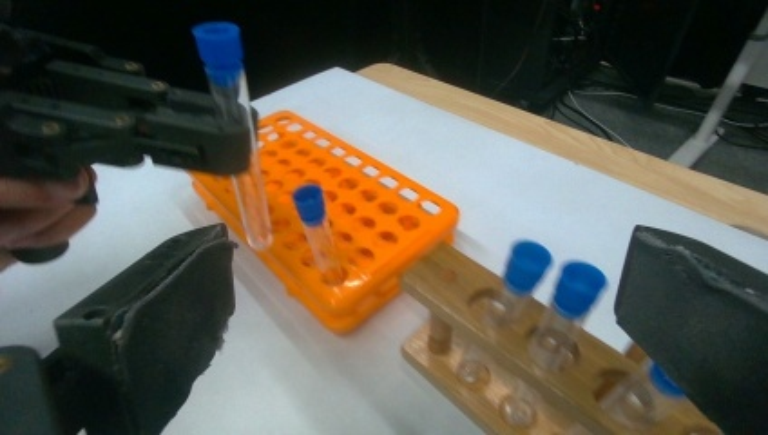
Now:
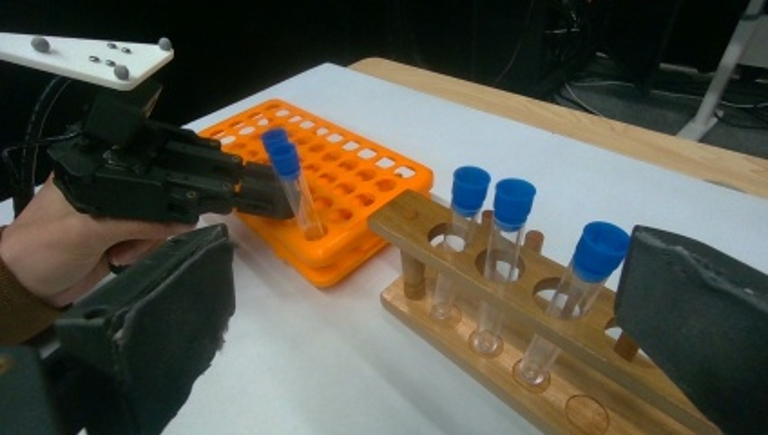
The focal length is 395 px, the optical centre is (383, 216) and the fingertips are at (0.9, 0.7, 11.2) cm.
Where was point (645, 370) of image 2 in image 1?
out of view
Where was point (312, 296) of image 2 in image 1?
[326, 340]
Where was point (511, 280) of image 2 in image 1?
[556, 359]
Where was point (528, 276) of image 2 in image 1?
[583, 365]
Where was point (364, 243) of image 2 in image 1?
[385, 285]
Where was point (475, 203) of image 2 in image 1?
[530, 283]
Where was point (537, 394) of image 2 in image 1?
out of view
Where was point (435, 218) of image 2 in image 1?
[475, 281]
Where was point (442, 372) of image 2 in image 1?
out of view
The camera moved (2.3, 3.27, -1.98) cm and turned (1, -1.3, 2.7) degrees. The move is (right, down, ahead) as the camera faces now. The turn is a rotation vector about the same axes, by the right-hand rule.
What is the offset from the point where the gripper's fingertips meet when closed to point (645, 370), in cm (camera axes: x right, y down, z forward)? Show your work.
Match in image 1: out of view, so can't triangulate
Depth ≈ 14.1 cm
Right of the camera ≈ 9.5 cm
Down from the camera ≈ 5.6 cm
Offset = (right, down, depth) - fingertips = (9.5, 5.6, 14.1) - (0.9, 0.7, 11.2) = (8.6, 4.9, 2.9) cm
Between the fingers? no
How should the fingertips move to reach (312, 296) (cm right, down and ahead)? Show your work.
Match in image 1: (326, 340)
Lens distortion: small
Corrected for the turn = (326, 340) rotated by (-1, 1.3, -2.7) degrees = (341, 350)
Parallax in y = 350 - 296 = 54 px
Pixels from centre = 350 - 216 = 134 px
Depth = (focal length × move down - pixels from centre × move ahead) / parallax = (395 × 3.27 - 134 × (-1.98)) / 54 = (1291.65 - (-265.32)) / 54 = 1556.97 / 54 = 28.8 cm
Right of the camera = (x - centre x) × depth / focal length = (312 - 383) × 28.8 / 395 = -5.2 cm
Down from the camera = (y - centre y) × depth / focal length = (296 - 216) × 28.8 / 395 = 5.8 cm
Offset = (right, down, depth) - fingertips = (-5.2, 5.8, 28.8) - (0.9, 0.7, 11.2) = (-6.1, 5.1, 17.6) cm
Between the fingers? no
